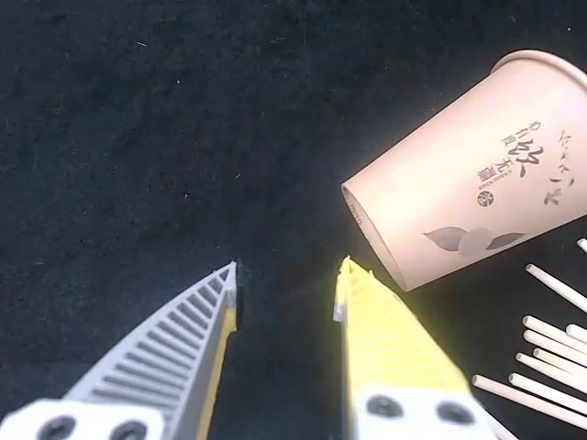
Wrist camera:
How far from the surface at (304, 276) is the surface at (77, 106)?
A string stretched from the surface at (77, 106) to the surface at (304, 276) would measure 0.140 m.
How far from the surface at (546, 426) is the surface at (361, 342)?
A string stretched from the surface at (361, 342) to the surface at (546, 426) would measure 0.166 m.
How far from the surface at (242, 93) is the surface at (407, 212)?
A string stretched from the surface at (407, 212) to the surface at (242, 93) would measure 0.107 m.
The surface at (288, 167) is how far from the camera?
The surface at (288, 167) sits 0.207 m from the camera.
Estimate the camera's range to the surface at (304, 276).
Looking through the camera, the surface at (304, 276) is about 0.203 m away.
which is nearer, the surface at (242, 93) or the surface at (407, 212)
Of the surface at (242, 93) and the surface at (407, 212), the camera is closer to the surface at (407, 212).
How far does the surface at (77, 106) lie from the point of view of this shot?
The depth of the surface at (77, 106) is 0.209 m.
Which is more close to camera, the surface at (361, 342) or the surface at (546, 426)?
Measured from the camera, the closer of the surface at (361, 342) and the surface at (546, 426) is the surface at (361, 342).
